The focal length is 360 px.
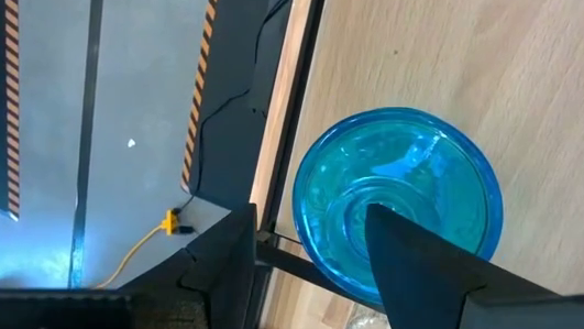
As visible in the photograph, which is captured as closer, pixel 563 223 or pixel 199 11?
pixel 563 223

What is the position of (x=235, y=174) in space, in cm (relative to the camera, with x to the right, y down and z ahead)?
(-21.5, 3.7, 135.8)

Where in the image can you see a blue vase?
(397,199)

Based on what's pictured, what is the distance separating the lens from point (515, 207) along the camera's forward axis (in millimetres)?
176

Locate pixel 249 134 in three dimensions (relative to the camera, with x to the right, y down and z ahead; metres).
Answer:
(-0.158, -0.109, 1.302)

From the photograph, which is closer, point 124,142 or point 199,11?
point 199,11

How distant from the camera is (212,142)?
1373mm

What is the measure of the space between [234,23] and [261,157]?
39.67 inches

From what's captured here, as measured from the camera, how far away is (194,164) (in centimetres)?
143.3

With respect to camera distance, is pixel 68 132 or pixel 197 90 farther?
pixel 68 132

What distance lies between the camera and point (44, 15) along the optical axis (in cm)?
162.7

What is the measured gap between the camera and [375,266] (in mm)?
99

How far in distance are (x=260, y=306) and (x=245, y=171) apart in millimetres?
942

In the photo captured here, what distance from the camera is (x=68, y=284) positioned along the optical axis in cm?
192.1

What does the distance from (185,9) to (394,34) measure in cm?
134.5

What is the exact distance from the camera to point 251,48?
1.240 metres

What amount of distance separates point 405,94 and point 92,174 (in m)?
1.814

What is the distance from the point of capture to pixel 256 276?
400 millimetres
